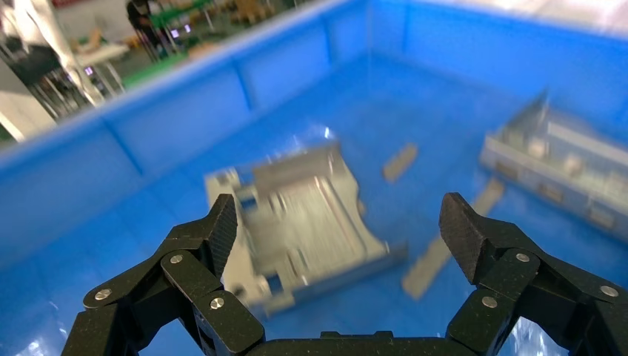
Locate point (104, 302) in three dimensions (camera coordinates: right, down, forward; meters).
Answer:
(-0.059, 0.034, 0.090)

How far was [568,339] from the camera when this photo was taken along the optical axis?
97 millimetres

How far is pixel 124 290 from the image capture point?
0.094 metres

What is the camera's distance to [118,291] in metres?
0.094

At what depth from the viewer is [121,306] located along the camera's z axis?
0.091 m

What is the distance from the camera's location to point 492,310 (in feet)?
0.271

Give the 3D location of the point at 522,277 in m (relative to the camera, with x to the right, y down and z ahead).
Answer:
(0.062, 0.028, 0.095)

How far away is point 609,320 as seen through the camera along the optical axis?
8.2 centimetres

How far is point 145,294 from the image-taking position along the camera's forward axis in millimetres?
99

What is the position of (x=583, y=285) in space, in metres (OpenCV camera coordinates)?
(0.078, 0.030, 0.093)

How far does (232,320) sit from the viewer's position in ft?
0.271

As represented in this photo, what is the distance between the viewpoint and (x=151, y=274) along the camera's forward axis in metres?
0.104
